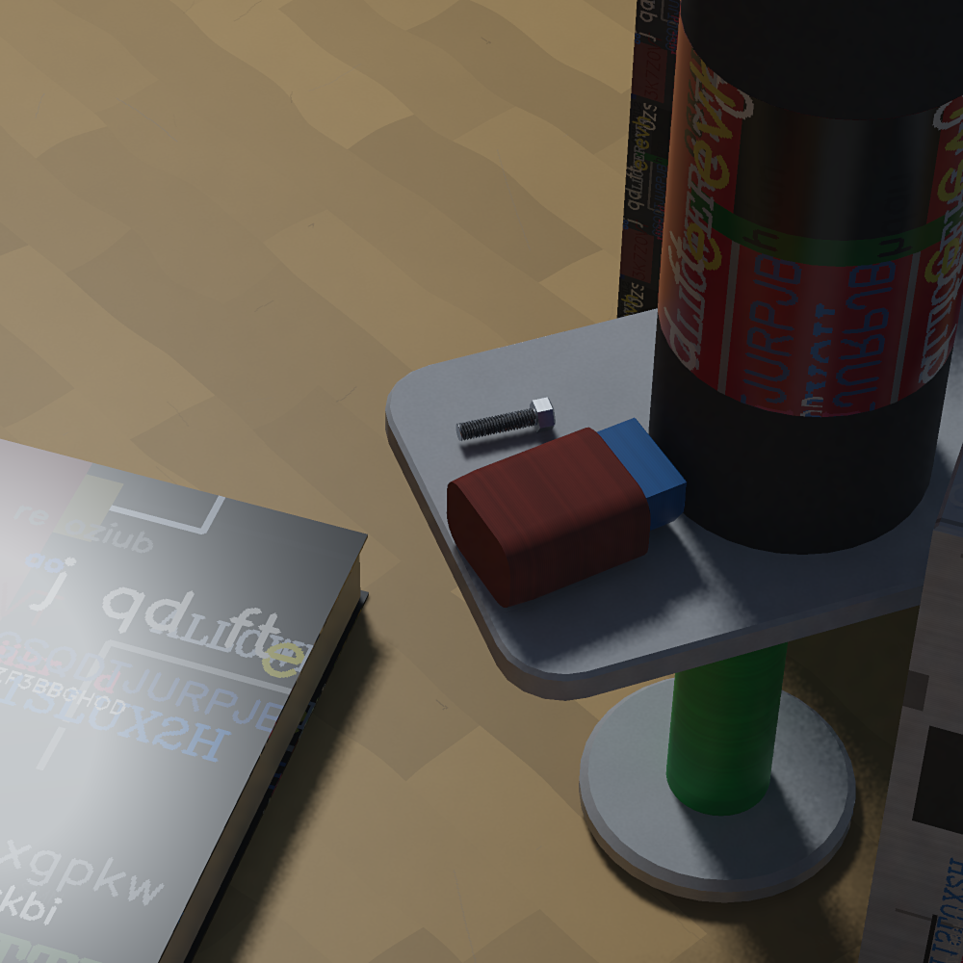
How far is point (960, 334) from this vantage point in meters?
0.695

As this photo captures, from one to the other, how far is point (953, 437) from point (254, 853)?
0.635 feet

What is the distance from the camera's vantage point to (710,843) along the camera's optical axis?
2.421ft

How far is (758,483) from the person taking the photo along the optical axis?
637mm

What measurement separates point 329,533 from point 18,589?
77mm

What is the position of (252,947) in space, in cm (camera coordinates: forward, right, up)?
(72.6, -5.2, -10.6)

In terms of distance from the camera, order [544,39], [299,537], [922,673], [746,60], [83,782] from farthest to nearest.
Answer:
1. [544,39]
2. [299,537]
3. [83,782]
4. [922,673]
5. [746,60]

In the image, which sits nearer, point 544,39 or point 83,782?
point 83,782

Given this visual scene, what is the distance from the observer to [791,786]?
750 mm

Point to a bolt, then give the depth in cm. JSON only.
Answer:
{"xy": [510, 421], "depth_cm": 66.9}

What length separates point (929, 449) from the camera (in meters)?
0.650

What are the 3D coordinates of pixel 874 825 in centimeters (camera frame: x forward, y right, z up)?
(75.2, 9.3, -8.1)

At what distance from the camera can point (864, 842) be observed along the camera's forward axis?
0.749m

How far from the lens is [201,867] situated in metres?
0.713

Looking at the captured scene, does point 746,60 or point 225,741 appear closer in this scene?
point 746,60

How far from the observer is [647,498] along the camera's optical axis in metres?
0.638

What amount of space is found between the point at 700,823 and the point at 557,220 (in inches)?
8.67

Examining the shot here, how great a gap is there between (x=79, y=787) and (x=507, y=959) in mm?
105
